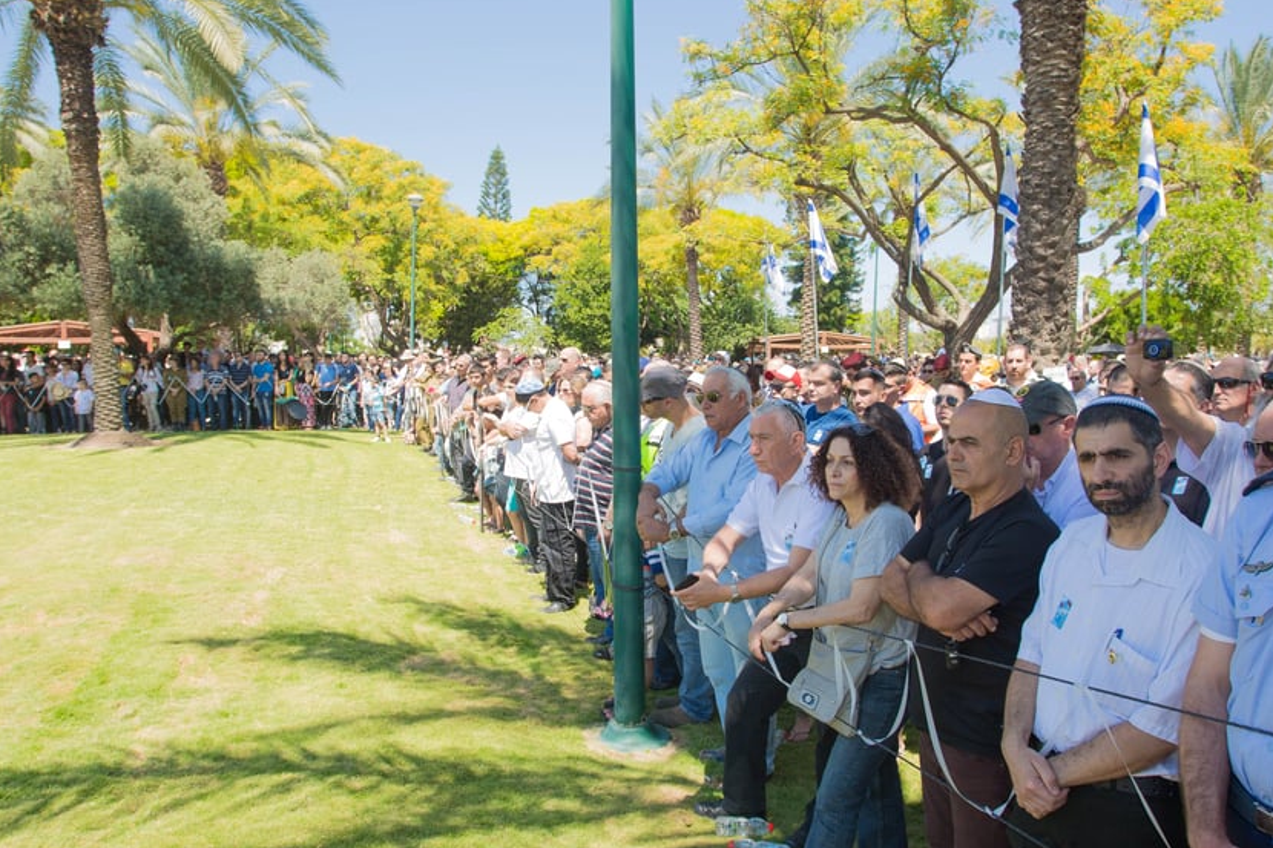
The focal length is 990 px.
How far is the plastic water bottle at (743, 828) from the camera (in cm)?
450.8
